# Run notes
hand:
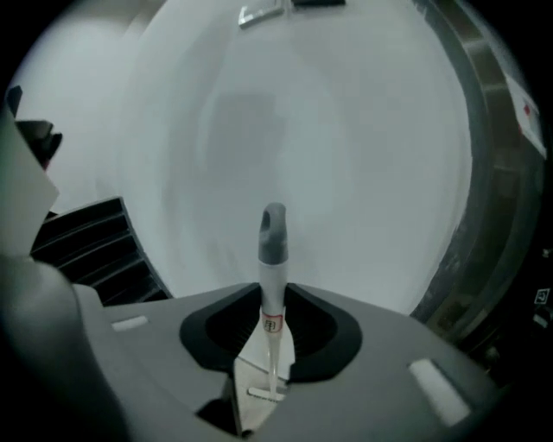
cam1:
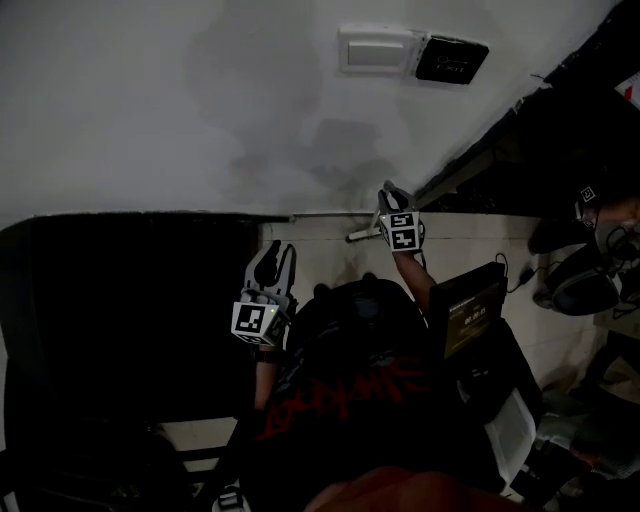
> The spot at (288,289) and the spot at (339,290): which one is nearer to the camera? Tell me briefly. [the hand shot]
Going with the spot at (288,289).
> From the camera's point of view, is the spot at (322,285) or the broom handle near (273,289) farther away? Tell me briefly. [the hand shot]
Probably the spot at (322,285).
